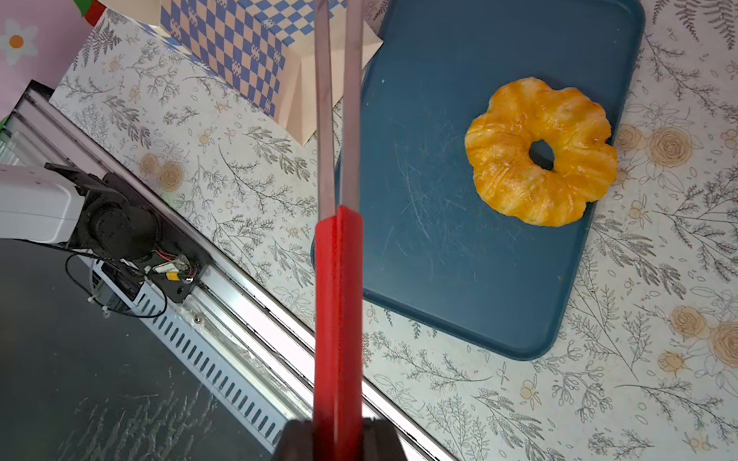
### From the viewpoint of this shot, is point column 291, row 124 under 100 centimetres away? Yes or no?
yes

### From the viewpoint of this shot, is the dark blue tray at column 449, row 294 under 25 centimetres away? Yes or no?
no

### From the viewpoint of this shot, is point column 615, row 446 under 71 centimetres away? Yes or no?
yes

